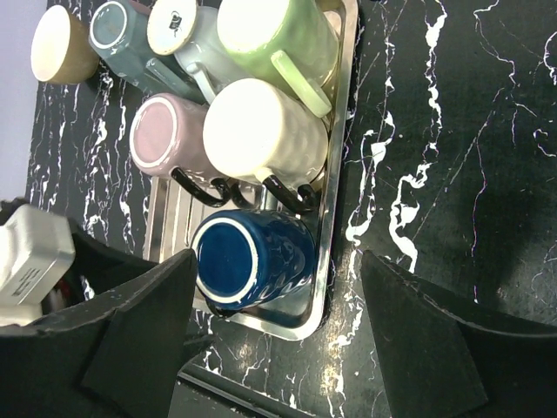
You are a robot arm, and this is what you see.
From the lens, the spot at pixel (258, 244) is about 265mm away.
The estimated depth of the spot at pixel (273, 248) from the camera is 273mm.
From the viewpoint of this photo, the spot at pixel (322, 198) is 330mm away.
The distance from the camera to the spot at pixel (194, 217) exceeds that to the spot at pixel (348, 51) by 100mm.
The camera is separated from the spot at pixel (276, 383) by 345mm.
